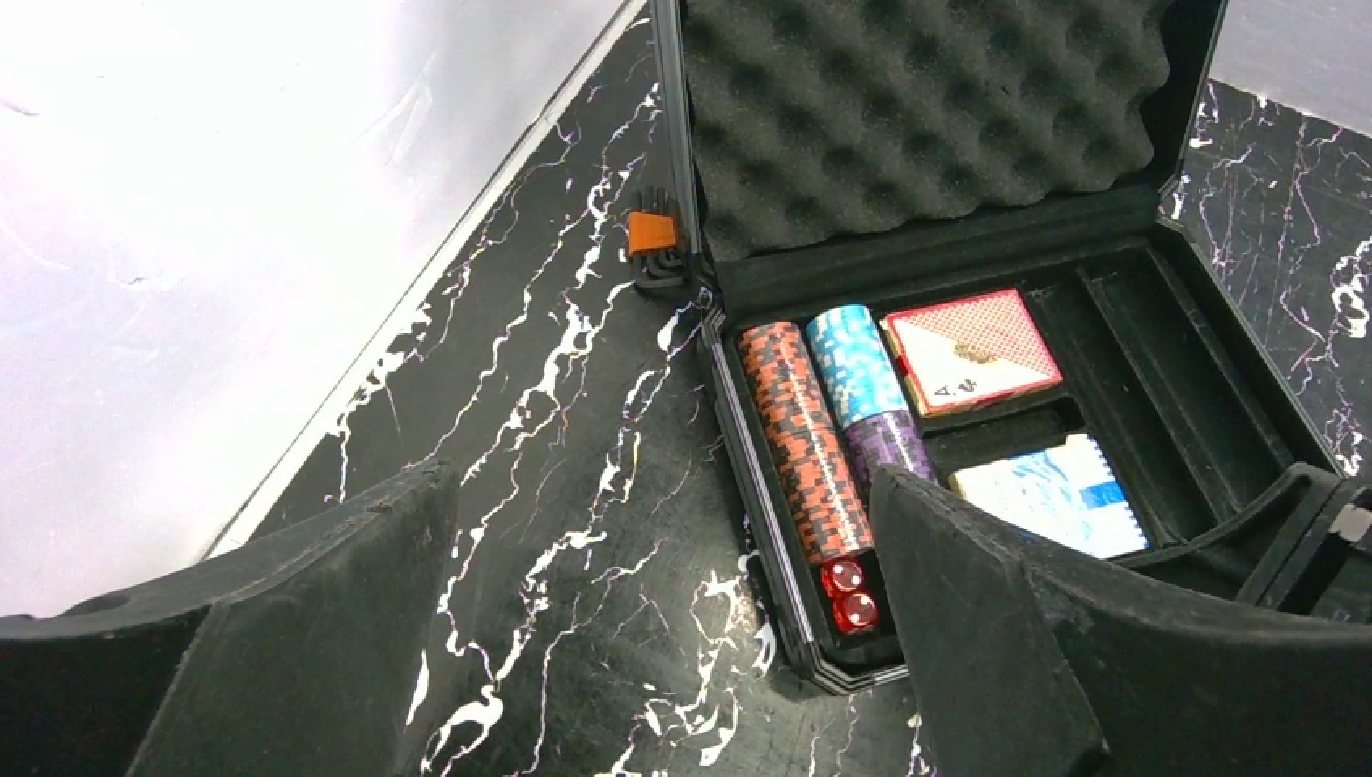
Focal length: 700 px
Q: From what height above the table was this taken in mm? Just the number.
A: 394
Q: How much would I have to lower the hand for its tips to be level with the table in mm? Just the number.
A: 250
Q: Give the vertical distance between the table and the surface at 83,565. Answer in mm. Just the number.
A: 41
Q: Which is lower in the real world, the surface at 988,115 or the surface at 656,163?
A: surface at 656,163
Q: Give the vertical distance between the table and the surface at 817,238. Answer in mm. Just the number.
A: 58
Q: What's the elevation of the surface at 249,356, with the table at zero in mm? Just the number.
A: 46
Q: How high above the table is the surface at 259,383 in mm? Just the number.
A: 28
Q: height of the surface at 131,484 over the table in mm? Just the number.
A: 51
